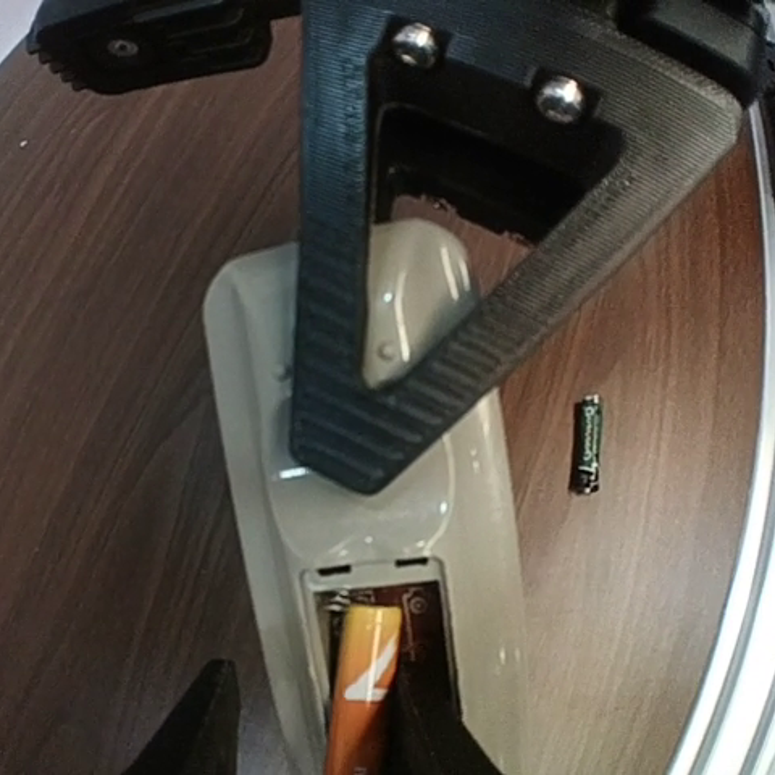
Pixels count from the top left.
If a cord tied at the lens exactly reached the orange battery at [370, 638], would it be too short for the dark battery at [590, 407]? yes
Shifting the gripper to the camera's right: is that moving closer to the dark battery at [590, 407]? yes
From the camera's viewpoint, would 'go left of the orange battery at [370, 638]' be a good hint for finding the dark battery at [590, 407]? no
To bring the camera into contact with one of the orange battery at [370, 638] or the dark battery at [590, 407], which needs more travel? the dark battery
